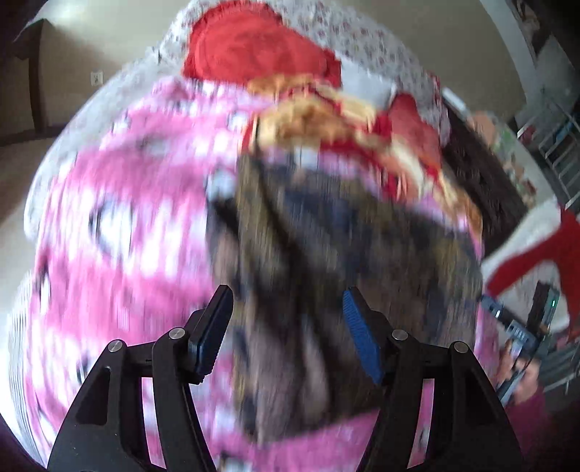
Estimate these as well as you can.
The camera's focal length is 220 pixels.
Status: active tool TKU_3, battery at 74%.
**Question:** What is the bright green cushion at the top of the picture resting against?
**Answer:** The cushion at the top is red, not green.

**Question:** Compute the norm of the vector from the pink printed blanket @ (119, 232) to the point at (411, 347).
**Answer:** 9.0 inches

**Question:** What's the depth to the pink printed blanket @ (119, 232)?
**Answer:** 6.4 inches

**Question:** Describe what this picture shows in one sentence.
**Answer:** Two black gripper fingers are held above a bed with a dark piece of fabric spread over a pink patterned blanket, with cushions behind it and a person's hand at the right.

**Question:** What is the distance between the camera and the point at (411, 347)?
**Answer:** 2.6 inches

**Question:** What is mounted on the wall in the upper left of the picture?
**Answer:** An electrical outlet

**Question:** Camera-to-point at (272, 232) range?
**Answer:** 7.5 inches

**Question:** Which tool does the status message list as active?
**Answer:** The active tool is TKU_3.

